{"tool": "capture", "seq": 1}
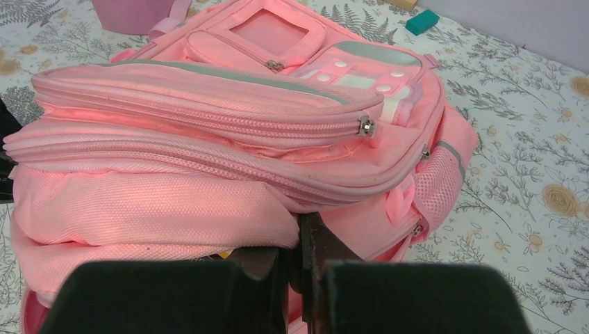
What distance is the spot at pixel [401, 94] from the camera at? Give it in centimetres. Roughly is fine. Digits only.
24
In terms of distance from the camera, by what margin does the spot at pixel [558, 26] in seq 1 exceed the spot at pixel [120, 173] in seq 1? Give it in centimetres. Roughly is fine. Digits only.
31
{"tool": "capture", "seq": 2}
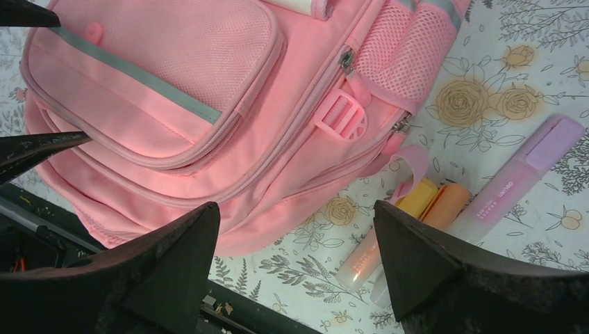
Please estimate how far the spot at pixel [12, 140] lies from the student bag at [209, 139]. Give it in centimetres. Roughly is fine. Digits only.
11
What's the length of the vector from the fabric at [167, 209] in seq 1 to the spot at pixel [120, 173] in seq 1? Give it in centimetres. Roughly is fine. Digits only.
3
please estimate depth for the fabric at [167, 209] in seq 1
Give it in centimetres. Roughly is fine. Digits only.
10
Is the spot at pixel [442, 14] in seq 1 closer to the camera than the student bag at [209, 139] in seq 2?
No
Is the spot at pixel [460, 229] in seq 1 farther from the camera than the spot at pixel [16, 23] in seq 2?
Yes
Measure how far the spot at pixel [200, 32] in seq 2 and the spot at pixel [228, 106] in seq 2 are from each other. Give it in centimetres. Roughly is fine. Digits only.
6
